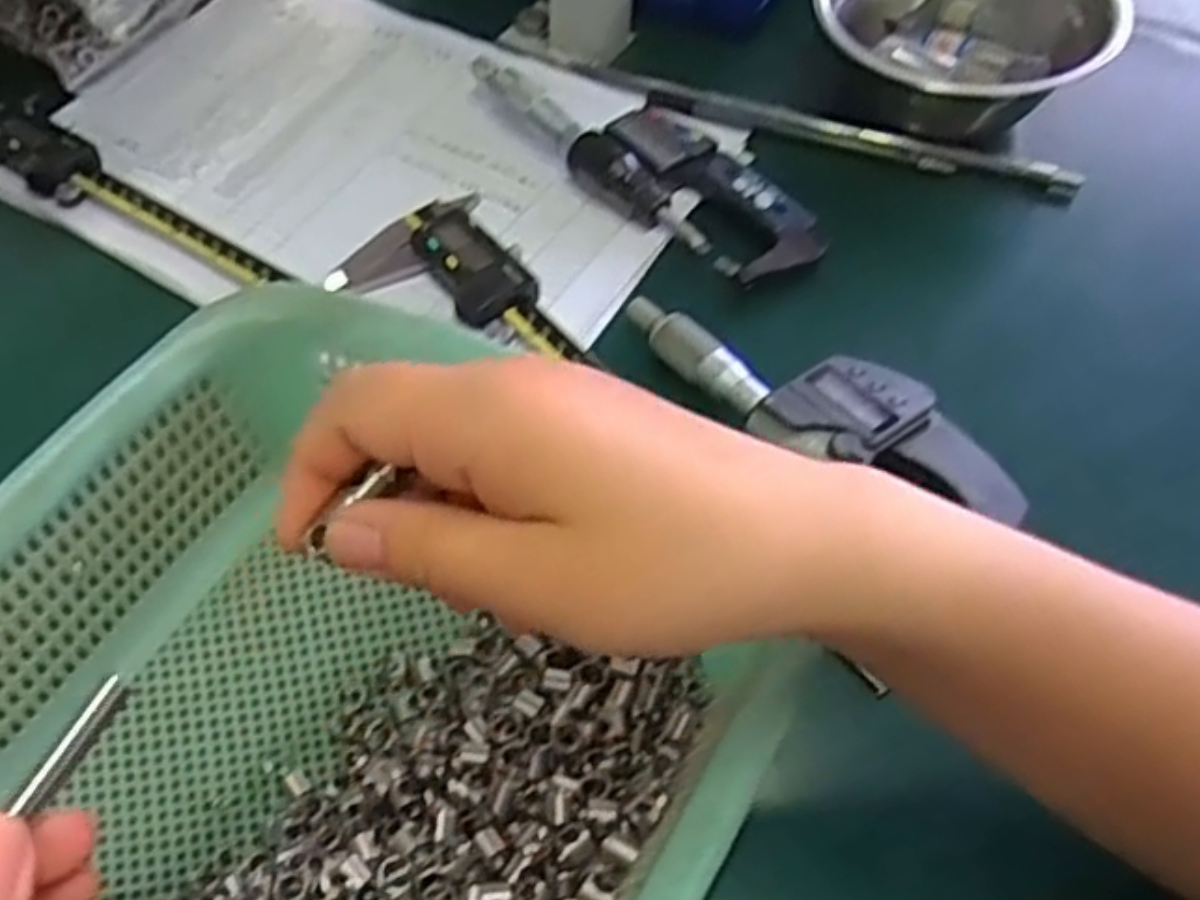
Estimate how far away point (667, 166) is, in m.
0.471
